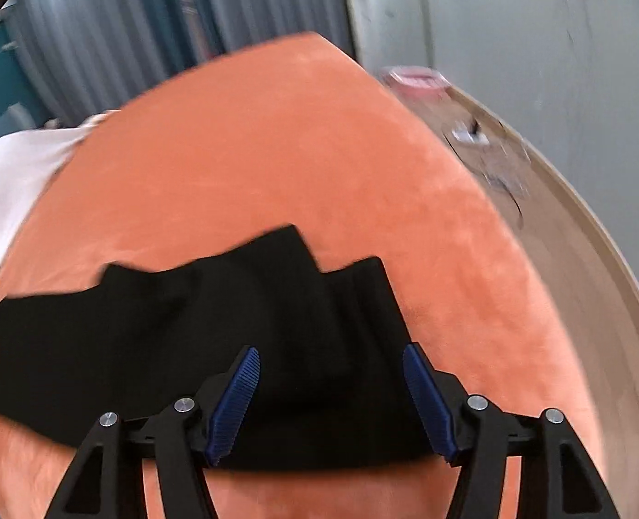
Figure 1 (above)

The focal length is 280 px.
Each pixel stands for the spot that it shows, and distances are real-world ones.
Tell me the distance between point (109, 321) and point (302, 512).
0.199 m
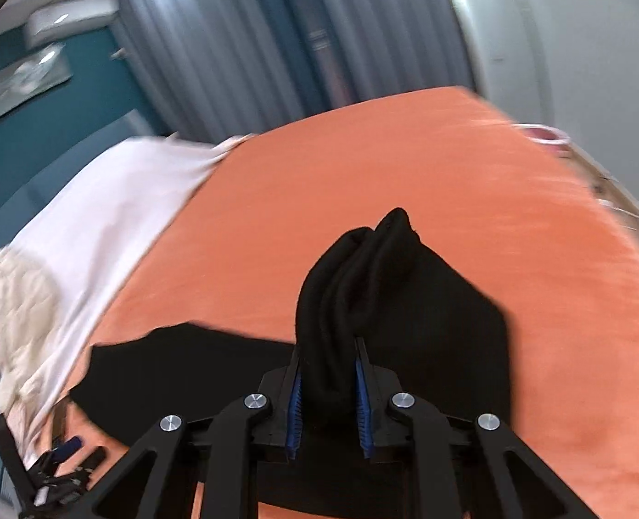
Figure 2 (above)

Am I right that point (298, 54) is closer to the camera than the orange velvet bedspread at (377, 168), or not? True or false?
false
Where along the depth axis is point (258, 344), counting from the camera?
0.315 m
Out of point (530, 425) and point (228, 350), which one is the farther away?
point (228, 350)
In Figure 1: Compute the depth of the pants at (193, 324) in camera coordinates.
0.170 m
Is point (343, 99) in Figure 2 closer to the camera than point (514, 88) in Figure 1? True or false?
false
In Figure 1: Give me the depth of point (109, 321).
0.180 m
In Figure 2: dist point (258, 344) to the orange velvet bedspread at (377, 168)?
0.451 m
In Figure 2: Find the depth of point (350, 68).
1.531 m
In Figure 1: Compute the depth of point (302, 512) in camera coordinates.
0.098 m
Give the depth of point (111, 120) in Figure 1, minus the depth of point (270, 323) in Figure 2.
0.474 m
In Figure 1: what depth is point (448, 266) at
0.168 m
